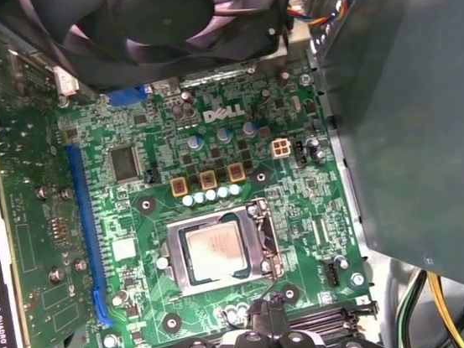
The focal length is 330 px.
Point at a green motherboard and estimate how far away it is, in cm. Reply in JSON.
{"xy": [206, 191], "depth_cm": 21.0}
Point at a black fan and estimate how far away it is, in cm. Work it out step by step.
Position in the image: (122, 28)
Endpoints: (14, 29), (281, 29)
Span in pixels = 281 - 14 = 267 px
True span ≈ 10.1 cm
Depth = focal length · true span / span in pixels = 330 · 10.1 / 267 = 12.5 cm
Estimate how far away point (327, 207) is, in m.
0.21
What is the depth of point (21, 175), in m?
0.15
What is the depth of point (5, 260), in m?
0.14
